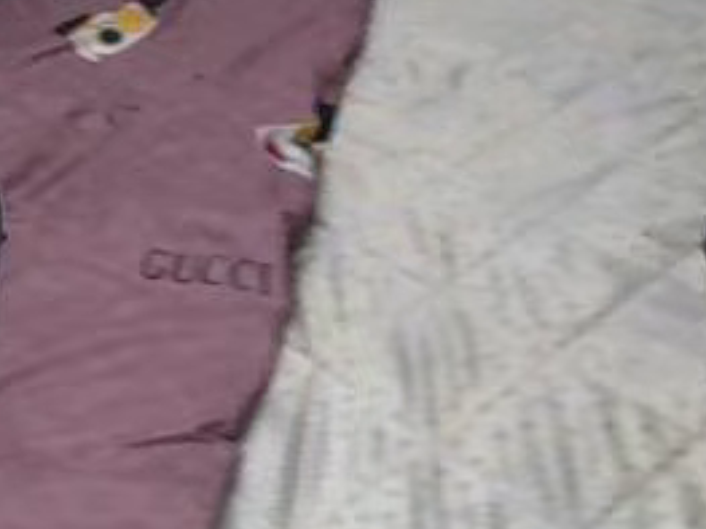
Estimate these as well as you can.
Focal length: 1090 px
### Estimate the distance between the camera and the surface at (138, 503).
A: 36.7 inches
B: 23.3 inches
B

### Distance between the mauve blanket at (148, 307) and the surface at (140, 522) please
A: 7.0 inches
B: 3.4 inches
A

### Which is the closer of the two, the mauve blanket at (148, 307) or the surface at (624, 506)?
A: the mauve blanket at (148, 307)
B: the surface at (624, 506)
B

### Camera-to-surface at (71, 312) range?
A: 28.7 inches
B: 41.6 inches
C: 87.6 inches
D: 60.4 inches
A

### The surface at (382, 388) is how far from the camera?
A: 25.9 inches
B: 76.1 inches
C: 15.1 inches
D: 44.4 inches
A

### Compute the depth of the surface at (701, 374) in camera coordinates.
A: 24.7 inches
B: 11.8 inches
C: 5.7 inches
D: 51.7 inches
A

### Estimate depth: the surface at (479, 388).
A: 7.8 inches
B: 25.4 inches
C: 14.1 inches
B

